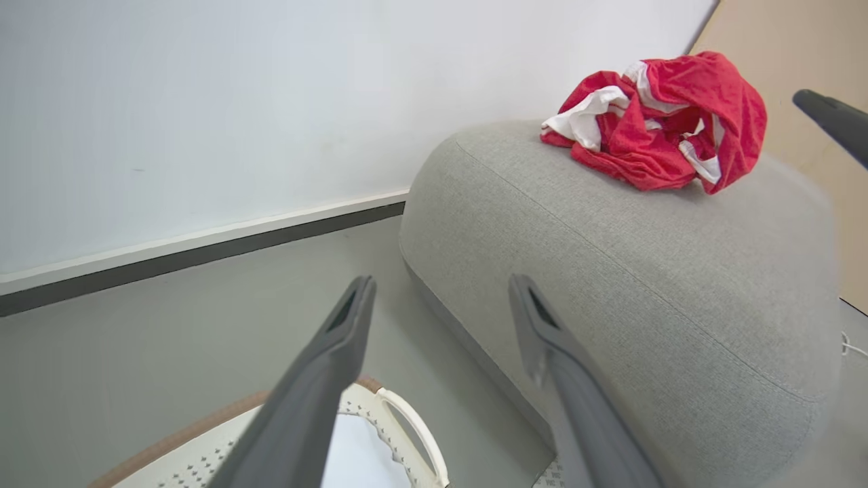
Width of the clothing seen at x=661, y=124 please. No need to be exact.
15 centimeters.
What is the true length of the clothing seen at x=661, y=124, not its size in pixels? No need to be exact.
25 centimeters.
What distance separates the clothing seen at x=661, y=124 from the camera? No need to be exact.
41 centimeters.
